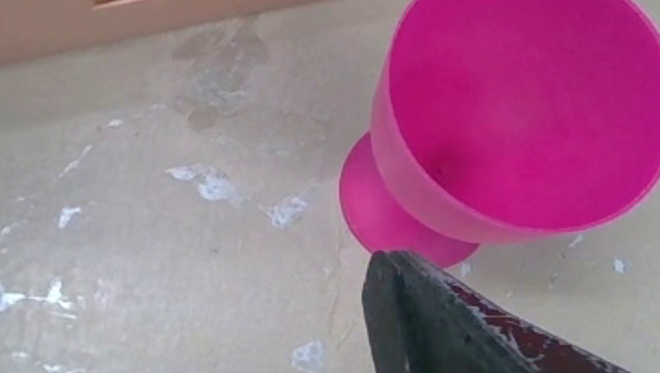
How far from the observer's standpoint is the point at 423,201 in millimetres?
247

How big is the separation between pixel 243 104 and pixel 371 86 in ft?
0.213

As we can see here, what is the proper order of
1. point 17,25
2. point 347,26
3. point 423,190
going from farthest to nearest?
point 347,26, point 17,25, point 423,190

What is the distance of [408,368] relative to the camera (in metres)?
0.136

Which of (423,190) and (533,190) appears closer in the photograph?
(423,190)

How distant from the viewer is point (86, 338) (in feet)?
1.209

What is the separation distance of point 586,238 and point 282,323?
150 mm

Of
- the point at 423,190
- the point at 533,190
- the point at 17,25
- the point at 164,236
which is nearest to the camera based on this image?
the point at 423,190

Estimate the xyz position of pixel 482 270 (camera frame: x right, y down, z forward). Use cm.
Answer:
(7.0, 3.8, 39.3)

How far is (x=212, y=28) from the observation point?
40.5 cm

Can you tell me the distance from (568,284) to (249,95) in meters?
0.176

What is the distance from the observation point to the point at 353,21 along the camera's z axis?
1.354 ft

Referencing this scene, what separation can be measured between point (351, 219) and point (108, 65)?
14.5 centimetres

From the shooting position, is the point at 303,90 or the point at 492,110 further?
the point at 303,90

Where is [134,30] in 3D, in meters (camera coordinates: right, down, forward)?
(-0.099, -0.079, 0.390)

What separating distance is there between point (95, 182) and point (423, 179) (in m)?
0.208

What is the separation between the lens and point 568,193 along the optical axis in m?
0.273

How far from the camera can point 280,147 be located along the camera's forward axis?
1.299 ft

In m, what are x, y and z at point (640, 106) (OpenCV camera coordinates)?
(0.090, -0.024, 0.249)

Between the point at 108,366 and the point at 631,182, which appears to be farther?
the point at 108,366

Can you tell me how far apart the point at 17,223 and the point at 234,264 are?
10.8 cm

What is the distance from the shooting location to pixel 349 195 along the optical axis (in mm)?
391

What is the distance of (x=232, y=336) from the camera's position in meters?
0.375
